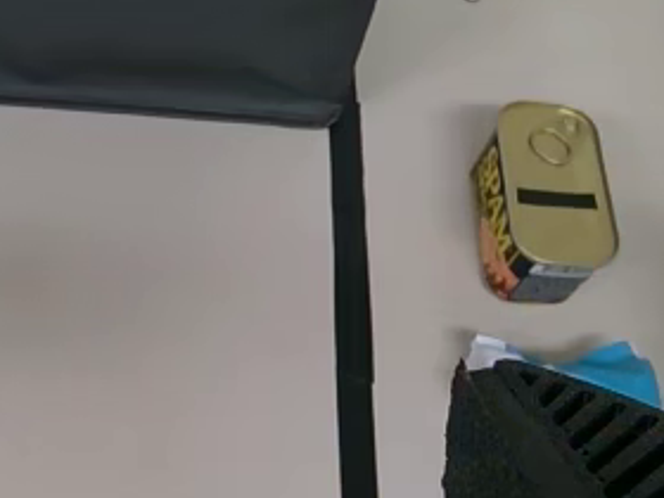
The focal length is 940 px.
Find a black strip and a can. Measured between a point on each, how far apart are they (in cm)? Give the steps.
Black strip: pixel (349, 235), depth ~ 50.9 cm
Can: pixel (539, 176), depth ~ 48.2 cm
Gap across the image ~ 9.8 cm
Depth gap = 50.9 - 48.2 = 2.7 cm
Distance = sqrt(gap across the image**2 + depth gap**2) = sqrt(9.8**2 + 2.7**2) = 10.2 cm
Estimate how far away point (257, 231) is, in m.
0.51
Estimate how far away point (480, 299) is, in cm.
49.9
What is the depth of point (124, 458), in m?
0.45
